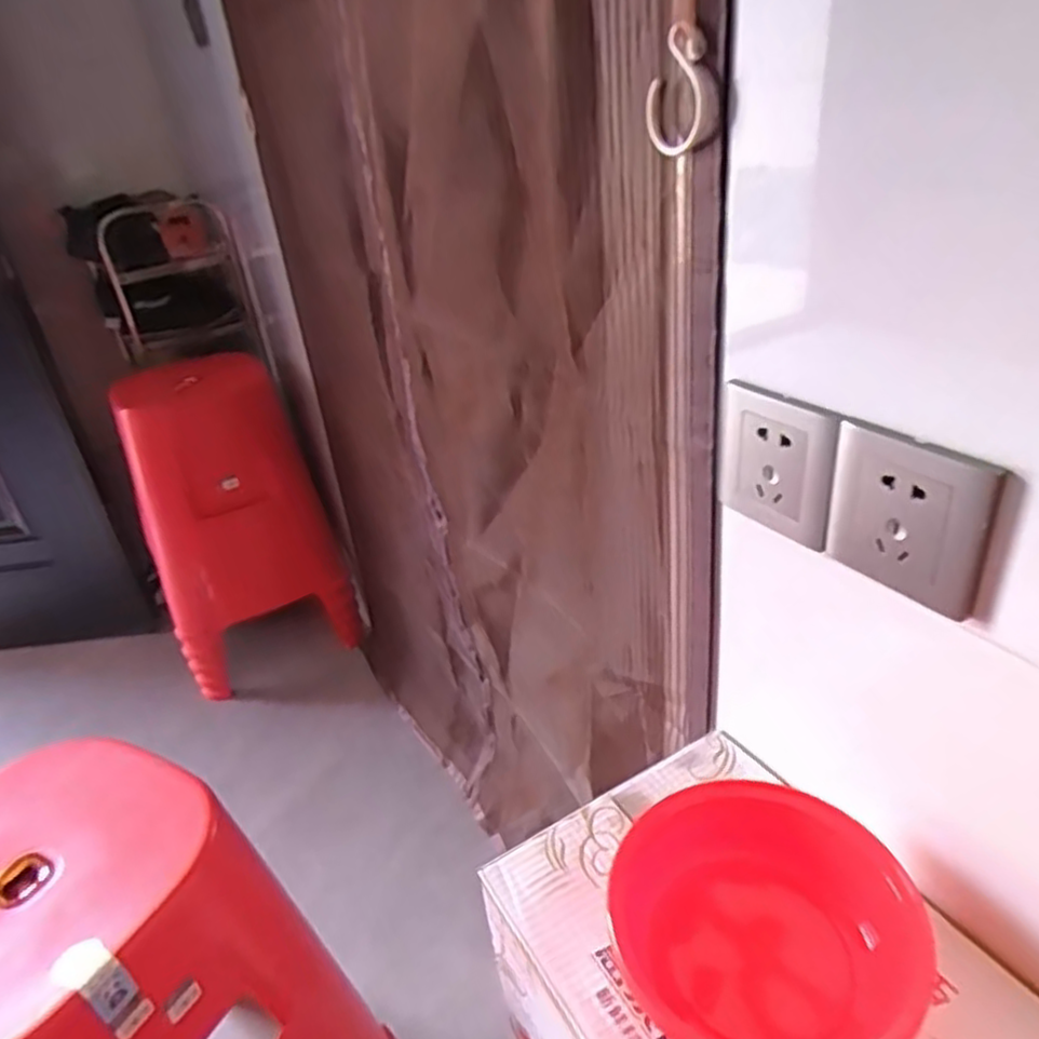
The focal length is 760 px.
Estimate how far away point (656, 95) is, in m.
0.418
